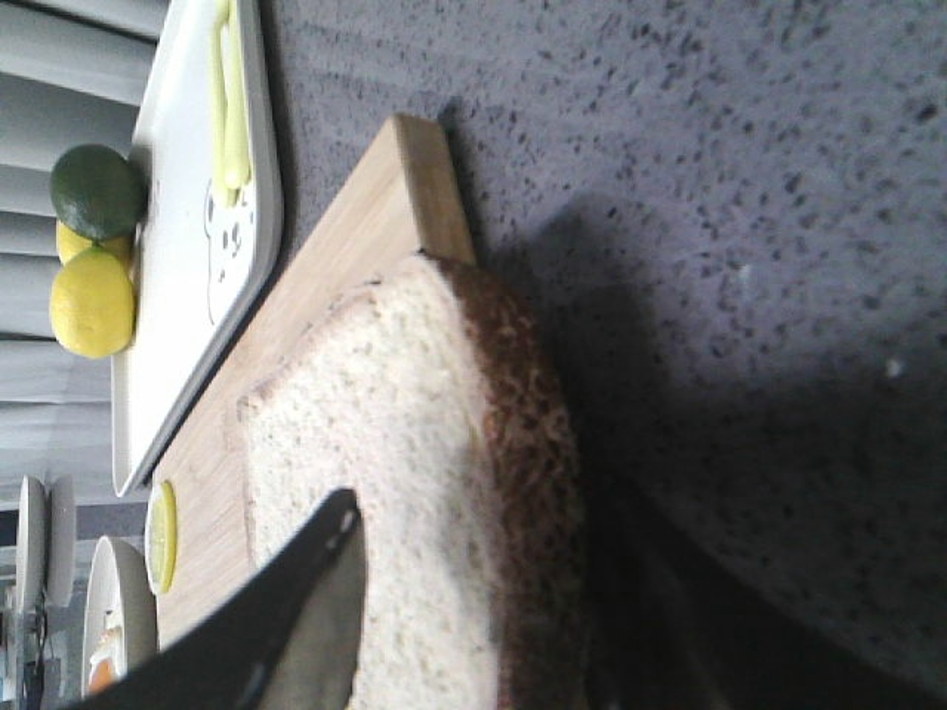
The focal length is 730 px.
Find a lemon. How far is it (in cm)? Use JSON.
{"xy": [93, 296], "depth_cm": 56.2}
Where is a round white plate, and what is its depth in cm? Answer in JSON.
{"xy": [31, 525], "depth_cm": 114.4}
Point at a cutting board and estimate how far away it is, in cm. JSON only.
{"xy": [395, 207], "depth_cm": 19.2}
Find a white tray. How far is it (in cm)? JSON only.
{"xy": [199, 284], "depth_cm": 42.2}
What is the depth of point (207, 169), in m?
0.42
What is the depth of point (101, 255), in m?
0.58
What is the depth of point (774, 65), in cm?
12.1
